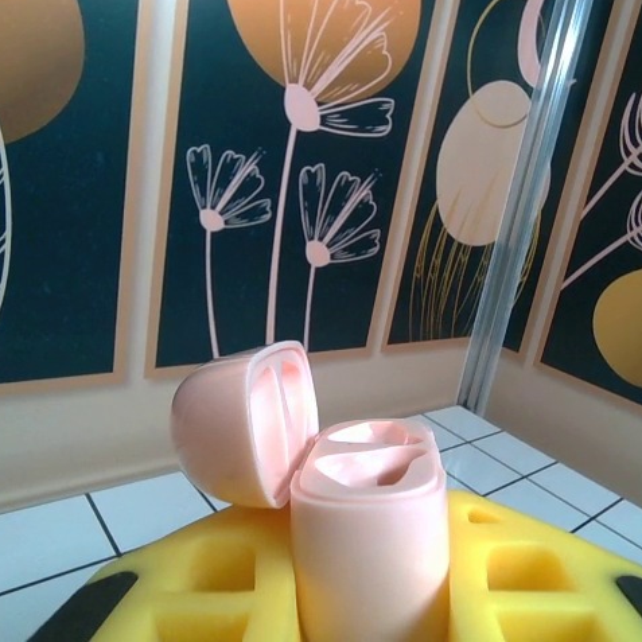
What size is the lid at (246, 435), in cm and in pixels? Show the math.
Actual size ~ 2.1 cm
Opposite edges: (233, 355), (259, 507)
Size in the image = sqrt((259 - 233)**2 + (507 - 355)**2) = 154 px
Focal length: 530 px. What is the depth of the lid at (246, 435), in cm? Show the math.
Distance from the camera = focal length * actual size / size in the image = 530 * 2.1 / 154 = 7.2 cm
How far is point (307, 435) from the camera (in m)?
0.093
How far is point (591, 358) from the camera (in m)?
0.829
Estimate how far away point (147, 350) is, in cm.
56.0
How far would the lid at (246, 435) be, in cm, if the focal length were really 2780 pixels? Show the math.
Distance from the camera = focal length * actual size / size in the image = 2780 * 2.1 / 154 = 37.9 cm
